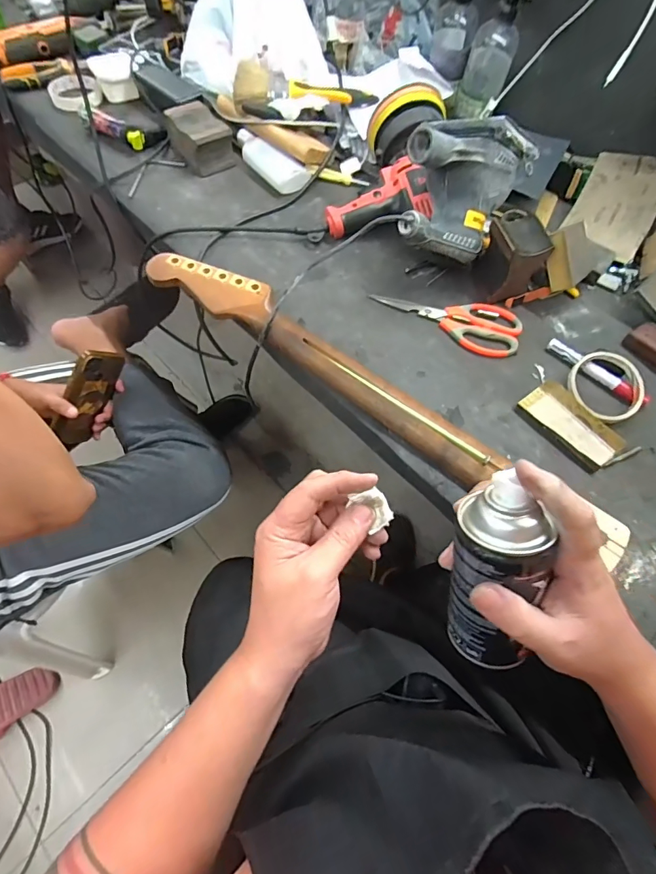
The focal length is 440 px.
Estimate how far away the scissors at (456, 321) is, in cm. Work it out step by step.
Edge pixels: (370, 298), (518, 319)
Real span across the view ~ 19.9 cm
Span in pixels = sqrt((518 - 370)**2 + (319 - 298)**2) = 149 px
Distance from the camera = focal length * real span / span in pixels = 440 * 19.9 / 149 = 58.8 cm
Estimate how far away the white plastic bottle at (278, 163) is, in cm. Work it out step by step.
Edge pixels: (236, 137), (306, 182)
Real span across the view ~ 13.6 cm
Span in pixels = sqrt((306 - 236)**2 + (182 - 137)**2) = 83 px
Distance from the camera = focal length * real span / span in pixels = 440 * 13.6 / 83 = 72.1 cm
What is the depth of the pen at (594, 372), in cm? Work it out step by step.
Edge pixels: (551, 339), (632, 394)
Real span across the view ~ 12.3 cm
Span in pixels = sqrt((632 - 551)**2 + (394 - 339)**2) = 98 px
Distance from the camera = focal length * real span / span in pixels = 440 * 12.3 / 98 = 55.2 cm
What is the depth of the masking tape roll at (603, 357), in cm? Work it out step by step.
Edge pixels: (567, 386), (644, 386)
Real span across the view ~ 9.3 cm
Span in pixels = 644 - 567 = 77 px
Distance from the camera = focal length * real span / span in pixels = 440 * 9.3 / 77 = 53.1 cm
